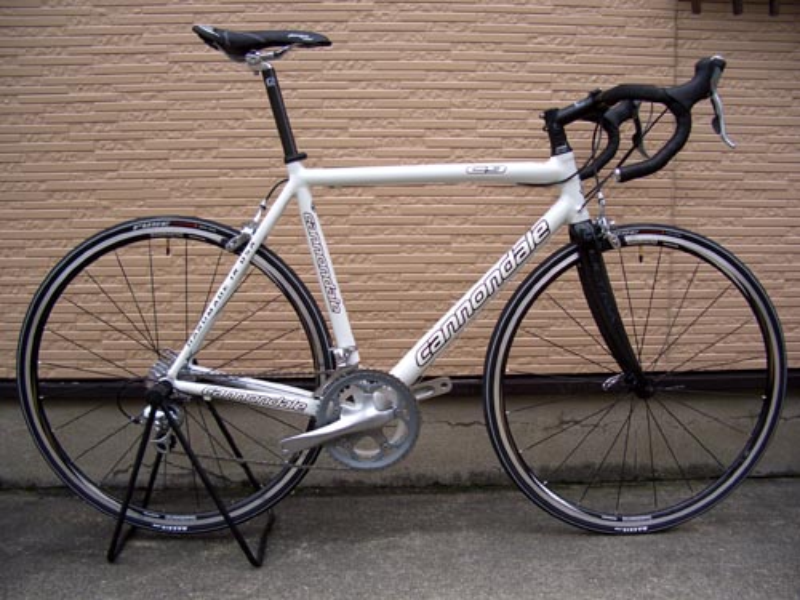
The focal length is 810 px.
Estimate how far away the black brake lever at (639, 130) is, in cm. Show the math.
Opposite edges: (641, 101), (642, 157)
True size ≈ 12.7 cm
Size in the image = √((642 - 641)² + (157 - 101)²) = 56 px
Depth = focal length × true size / size in the image = 810 × 12.7 / 56 = 183.7 cm
